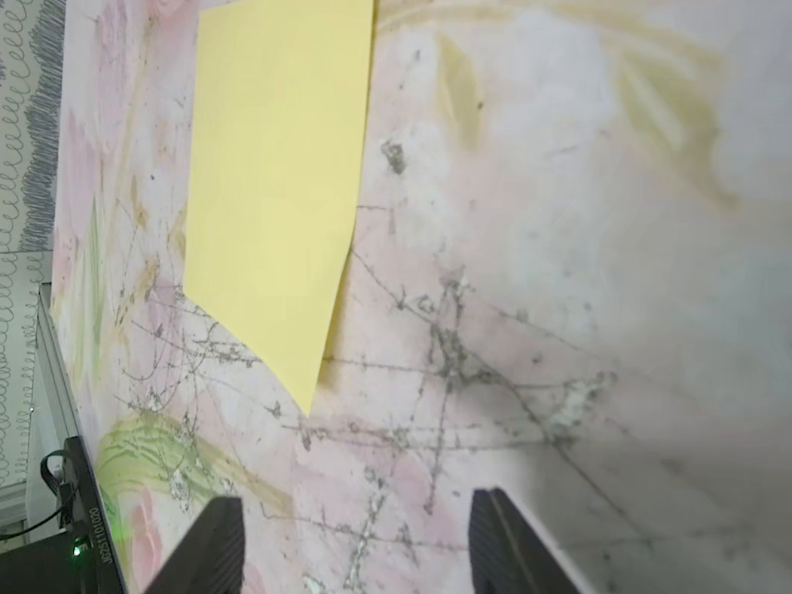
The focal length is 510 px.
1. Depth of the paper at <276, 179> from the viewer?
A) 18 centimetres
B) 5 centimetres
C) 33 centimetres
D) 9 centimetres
A
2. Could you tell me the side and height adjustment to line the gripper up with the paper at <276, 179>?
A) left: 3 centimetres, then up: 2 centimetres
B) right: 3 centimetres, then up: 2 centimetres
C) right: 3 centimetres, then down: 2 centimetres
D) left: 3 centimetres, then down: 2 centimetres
A
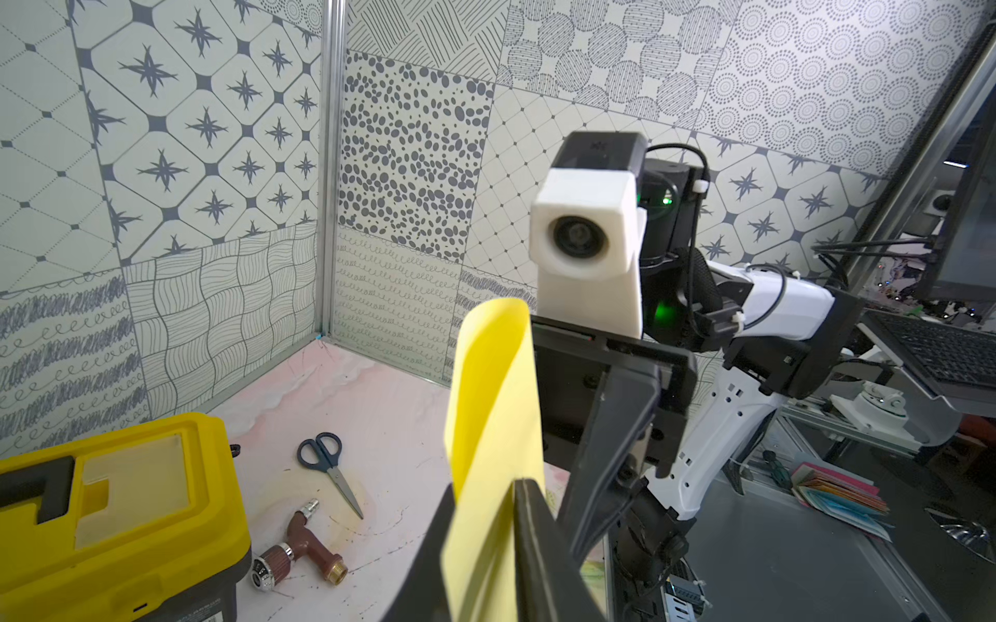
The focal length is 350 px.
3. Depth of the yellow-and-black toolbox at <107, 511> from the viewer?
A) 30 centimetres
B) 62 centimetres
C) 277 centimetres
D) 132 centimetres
A
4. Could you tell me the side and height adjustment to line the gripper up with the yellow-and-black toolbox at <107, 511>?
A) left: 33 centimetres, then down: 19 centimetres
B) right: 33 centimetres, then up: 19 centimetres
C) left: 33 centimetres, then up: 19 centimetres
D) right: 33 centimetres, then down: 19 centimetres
A
